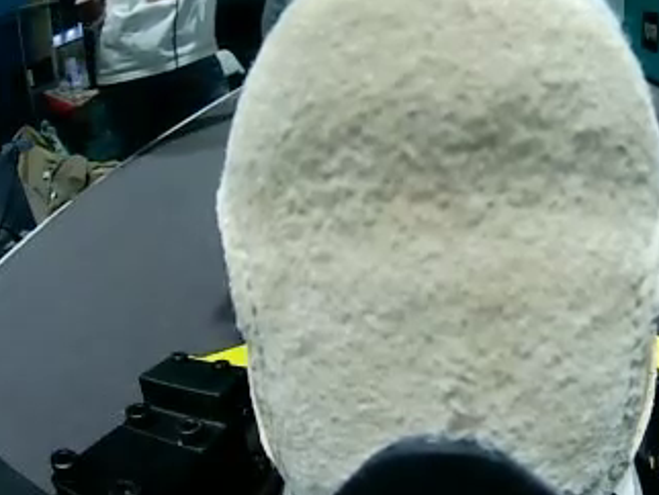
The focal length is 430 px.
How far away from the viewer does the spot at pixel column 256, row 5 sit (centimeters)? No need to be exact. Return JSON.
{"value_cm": 234}
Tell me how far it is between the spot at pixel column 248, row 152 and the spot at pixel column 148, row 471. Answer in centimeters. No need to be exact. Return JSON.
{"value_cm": 5}
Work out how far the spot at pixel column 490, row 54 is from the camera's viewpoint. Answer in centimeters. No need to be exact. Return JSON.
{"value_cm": 5}
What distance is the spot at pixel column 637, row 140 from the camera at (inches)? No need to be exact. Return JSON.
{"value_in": 2}
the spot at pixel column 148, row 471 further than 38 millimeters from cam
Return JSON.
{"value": true}
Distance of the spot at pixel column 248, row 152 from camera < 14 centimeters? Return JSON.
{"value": true}
